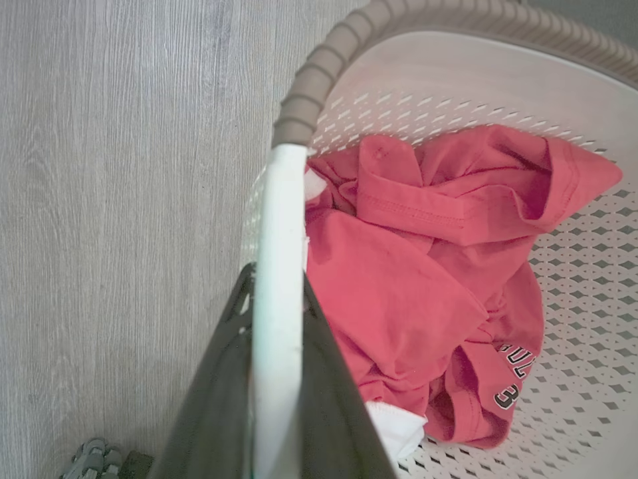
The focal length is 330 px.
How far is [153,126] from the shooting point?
0.393 metres

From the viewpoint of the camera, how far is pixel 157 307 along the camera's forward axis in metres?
0.415

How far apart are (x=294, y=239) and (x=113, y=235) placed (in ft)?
1.302

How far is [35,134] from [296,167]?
1.405ft

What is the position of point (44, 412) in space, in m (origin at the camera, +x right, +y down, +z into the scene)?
(-0.341, 0.218, 0.362)

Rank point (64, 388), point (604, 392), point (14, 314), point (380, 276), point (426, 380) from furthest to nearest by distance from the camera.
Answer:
point (64, 388) > point (14, 314) > point (604, 392) > point (426, 380) > point (380, 276)

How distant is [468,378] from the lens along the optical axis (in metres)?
0.235

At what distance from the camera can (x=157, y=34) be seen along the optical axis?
15.17 inches

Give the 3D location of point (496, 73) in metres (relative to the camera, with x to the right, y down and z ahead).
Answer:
(0.077, -0.073, 0.146)

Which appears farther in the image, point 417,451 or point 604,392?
point 604,392

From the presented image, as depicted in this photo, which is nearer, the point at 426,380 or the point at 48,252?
the point at 426,380

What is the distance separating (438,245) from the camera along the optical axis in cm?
21.4

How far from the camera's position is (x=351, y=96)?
0.494 feet

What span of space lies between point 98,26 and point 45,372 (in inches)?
17.16

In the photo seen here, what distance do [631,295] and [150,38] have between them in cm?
54.3

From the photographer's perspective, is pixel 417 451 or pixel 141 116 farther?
pixel 141 116

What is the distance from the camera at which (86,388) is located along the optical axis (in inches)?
15.04

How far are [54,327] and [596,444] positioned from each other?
0.531 meters

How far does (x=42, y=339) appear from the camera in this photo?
0.357 metres

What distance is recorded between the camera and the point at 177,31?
1.297ft

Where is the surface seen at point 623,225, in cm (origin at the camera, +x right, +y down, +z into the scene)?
(20.6, -0.9, 23.5)

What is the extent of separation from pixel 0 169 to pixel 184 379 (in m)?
0.350

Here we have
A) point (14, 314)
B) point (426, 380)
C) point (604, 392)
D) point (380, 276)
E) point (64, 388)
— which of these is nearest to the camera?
point (380, 276)
